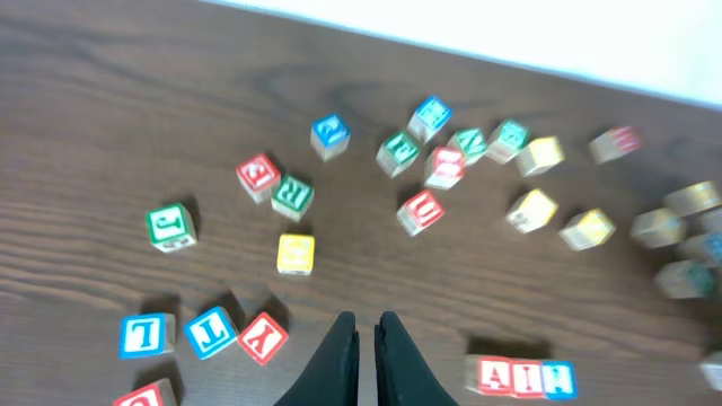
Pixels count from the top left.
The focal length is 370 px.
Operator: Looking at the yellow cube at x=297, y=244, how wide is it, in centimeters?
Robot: 2.9cm
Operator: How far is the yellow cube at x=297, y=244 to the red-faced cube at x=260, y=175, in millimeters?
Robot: 73mm
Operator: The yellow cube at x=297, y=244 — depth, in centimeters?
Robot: 32.3cm
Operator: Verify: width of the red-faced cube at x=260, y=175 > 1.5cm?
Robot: Yep
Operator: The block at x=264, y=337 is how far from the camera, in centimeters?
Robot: 29.4cm
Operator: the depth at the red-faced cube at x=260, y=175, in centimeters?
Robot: 33.7cm
